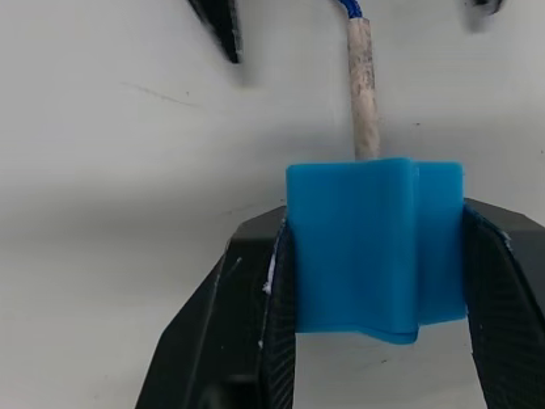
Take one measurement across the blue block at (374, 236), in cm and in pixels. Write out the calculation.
True size ~ 3.0 cm
Endpoints: (374, 162), (376, 337)
Apparent size = sqrt((376 - 374)**2 + (337 - 162)**2) = 175 px
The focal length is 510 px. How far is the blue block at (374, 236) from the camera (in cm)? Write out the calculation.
Distance = focal length * true size / apparent size = 510 * 3.0 / 175 = 8.7 cm
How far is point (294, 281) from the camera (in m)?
0.087
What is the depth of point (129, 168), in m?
0.113
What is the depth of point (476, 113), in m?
0.115
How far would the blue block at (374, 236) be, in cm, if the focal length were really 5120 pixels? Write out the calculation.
Distance = focal length * true size / apparent size = 5120 * 3.0 / 175 = 87.8 cm
